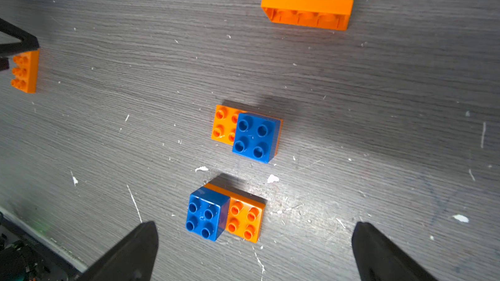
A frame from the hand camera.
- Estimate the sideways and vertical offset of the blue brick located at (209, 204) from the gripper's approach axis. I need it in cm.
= left by 4.6; down by 6.0
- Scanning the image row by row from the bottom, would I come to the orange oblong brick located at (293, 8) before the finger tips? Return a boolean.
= false
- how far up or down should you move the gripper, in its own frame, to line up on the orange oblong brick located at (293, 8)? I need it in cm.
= up by 8.4
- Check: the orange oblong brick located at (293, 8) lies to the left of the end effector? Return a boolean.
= false
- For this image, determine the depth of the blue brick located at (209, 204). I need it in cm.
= 18.2
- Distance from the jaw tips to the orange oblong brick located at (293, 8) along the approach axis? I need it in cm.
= 10.0
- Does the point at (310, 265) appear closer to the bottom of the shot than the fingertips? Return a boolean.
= true
